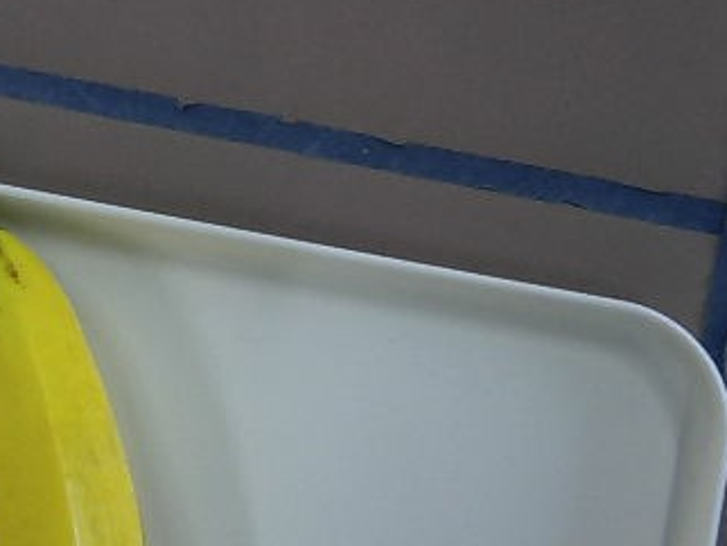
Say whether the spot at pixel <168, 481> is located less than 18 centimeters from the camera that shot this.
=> No
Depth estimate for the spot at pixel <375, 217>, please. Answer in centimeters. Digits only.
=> 31
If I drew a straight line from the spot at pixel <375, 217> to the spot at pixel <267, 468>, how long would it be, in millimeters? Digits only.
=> 79
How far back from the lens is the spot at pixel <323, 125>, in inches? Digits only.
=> 12
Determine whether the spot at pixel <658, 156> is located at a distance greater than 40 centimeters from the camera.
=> No
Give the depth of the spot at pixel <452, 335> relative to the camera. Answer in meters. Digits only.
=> 0.30
